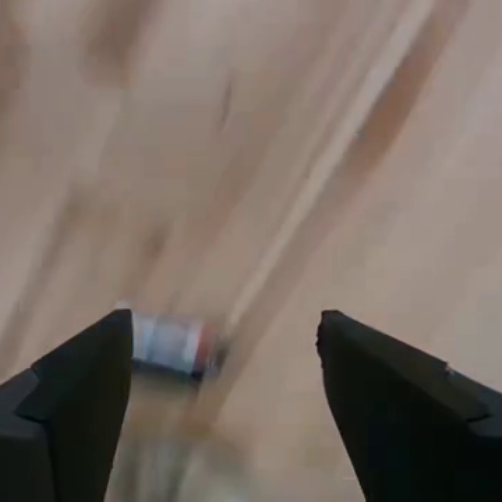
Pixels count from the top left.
how far r the fingers from the small silvery battery located at (166,343)
Roughly 4.2 inches
